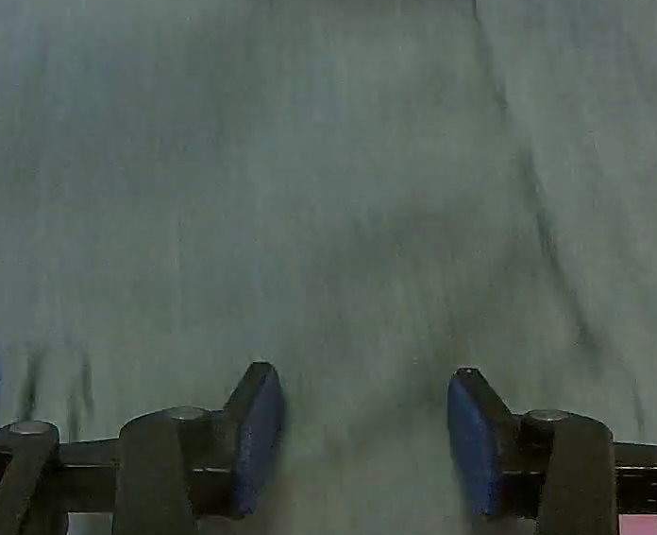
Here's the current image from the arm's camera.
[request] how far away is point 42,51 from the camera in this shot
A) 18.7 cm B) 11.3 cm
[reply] A
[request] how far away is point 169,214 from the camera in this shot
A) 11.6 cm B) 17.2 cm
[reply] B
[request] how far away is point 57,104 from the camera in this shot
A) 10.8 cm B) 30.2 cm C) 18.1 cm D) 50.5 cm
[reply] C
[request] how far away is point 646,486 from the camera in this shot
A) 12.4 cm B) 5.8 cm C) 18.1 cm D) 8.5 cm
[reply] D
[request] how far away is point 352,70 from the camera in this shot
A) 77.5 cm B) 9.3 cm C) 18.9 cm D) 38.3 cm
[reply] C
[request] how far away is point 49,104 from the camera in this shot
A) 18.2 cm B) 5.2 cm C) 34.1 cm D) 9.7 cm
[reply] A
